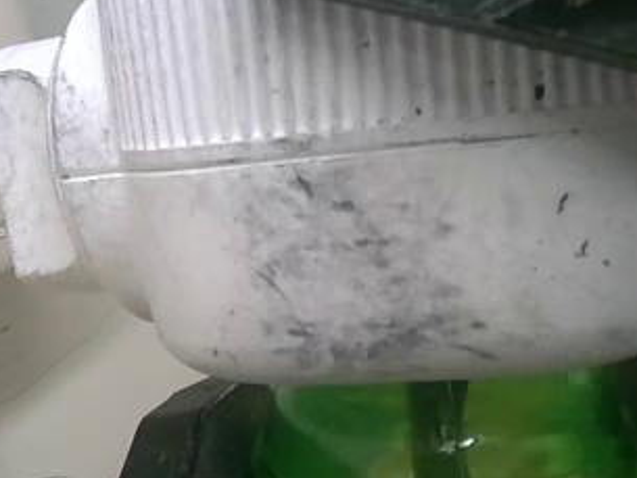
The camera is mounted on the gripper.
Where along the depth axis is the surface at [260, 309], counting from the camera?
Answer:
Around 6.3 cm.
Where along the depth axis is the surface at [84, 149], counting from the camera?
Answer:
Around 7.4 cm.
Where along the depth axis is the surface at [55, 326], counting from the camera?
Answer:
Around 18.9 cm.
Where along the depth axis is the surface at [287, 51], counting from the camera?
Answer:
Around 6.0 cm.
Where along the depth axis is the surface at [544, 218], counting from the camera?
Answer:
Around 5.8 cm.
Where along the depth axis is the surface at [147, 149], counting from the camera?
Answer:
Around 6.6 cm.
